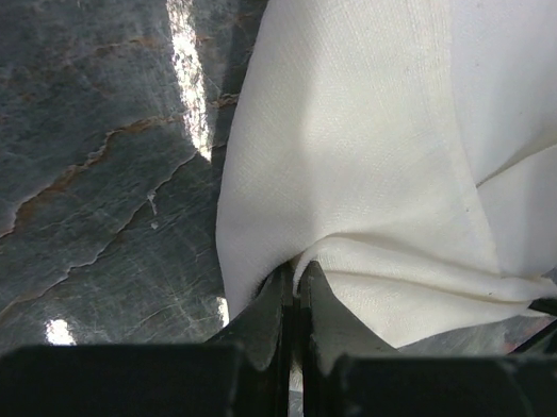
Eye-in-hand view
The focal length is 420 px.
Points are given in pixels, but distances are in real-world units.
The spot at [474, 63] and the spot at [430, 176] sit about 47 millimeters from each other.
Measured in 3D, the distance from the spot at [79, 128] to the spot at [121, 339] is 73 millimeters.
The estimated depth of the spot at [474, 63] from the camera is 158 millimeters.
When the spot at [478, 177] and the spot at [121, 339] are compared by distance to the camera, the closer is the spot at [121, 339].
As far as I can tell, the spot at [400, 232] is 175 millimeters from the camera.
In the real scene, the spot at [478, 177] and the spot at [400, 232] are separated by 52 millimeters, point to point.
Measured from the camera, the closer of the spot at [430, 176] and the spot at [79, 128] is the spot at [79, 128].
